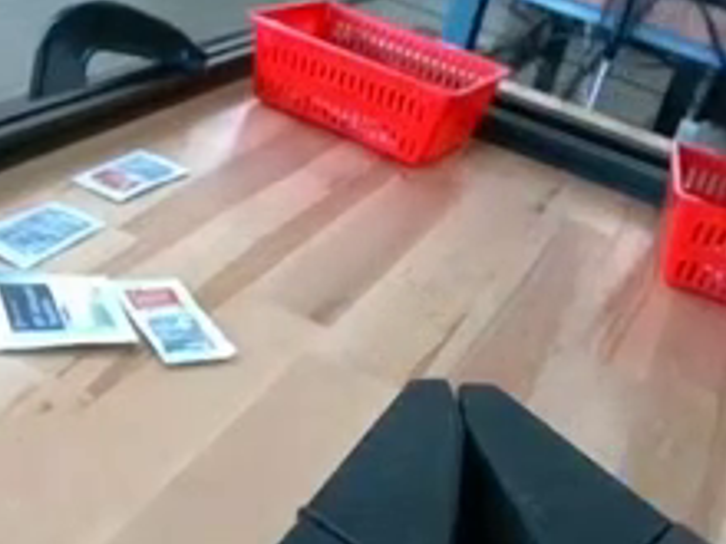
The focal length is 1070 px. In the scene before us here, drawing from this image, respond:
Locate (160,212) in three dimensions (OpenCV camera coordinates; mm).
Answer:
(-98, -29, 517)

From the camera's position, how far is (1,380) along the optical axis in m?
0.371

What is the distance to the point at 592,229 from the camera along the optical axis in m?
0.644

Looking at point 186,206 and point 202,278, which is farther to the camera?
point 186,206

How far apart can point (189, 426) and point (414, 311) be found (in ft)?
0.496

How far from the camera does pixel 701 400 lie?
19.15 inches

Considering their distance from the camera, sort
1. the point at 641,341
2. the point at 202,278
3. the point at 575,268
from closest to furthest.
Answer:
the point at 202,278, the point at 641,341, the point at 575,268

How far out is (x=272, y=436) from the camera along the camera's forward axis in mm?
382

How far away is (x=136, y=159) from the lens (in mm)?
565

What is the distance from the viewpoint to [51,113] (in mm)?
555

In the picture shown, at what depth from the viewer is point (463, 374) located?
1.490 ft

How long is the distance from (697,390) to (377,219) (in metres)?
0.189

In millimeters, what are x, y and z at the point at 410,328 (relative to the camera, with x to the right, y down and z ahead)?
(21, 25, 479)

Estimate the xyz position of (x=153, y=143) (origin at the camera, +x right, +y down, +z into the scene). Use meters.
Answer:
(-0.117, -0.072, 0.595)

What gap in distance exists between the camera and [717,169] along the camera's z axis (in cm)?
66.6

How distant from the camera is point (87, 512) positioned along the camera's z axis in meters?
0.324

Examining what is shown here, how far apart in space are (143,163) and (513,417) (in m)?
0.490

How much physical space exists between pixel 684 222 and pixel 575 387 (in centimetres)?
15.5

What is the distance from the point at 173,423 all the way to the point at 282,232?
0.177 metres

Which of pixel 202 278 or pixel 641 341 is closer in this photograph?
pixel 202 278

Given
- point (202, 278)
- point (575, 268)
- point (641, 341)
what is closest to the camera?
point (202, 278)

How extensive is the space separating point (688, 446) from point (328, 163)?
0.277 meters
